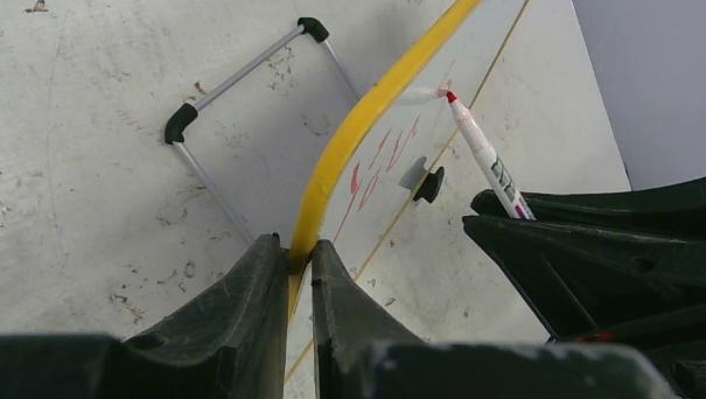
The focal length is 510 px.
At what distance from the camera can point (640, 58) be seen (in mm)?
748

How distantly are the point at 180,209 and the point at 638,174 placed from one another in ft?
2.50

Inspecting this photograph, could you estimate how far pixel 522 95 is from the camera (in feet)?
1.89

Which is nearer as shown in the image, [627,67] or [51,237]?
[51,237]

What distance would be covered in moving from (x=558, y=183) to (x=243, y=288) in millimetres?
574

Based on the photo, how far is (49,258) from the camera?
0.779 feet

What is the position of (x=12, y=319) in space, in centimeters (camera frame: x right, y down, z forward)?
(-15.9, 5.6, 22.3)

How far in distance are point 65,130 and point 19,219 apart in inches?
2.01

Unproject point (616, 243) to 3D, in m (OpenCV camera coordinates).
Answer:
(0.121, 0.020, 0.242)

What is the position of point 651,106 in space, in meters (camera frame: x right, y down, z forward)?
(0.435, -0.136, 0.765)

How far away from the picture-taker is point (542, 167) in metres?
0.59

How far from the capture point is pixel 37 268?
23.3cm

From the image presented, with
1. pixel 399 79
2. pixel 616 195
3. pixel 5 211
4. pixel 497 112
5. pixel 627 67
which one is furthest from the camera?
pixel 627 67

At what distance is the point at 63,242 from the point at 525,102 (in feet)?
1.62

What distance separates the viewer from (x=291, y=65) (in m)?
0.36

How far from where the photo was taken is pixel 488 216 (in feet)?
0.87

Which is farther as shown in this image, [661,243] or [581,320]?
[581,320]

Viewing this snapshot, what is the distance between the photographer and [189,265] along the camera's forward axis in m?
0.29

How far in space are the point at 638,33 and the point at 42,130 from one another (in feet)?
2.54

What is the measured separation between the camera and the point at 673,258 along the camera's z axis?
0.23 meters

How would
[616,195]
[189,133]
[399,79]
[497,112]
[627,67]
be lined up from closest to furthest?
[399,79] < [616,195] < [189,133] < [497,112] < [627,67]

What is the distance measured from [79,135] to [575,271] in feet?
0.86

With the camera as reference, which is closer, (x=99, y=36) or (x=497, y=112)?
(x=99, y=36)
